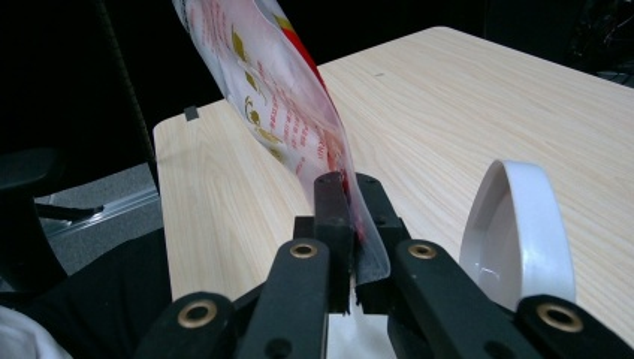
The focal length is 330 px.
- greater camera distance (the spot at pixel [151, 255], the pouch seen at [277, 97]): spot at pixel [151, 255]
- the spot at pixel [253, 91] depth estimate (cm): 16.3
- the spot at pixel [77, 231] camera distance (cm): 125.5
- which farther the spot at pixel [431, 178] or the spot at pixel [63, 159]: spot at pixel [63, 159]
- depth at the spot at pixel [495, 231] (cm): 14.5
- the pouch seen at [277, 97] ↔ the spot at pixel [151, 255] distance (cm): 36.4
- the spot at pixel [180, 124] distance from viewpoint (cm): 52.9
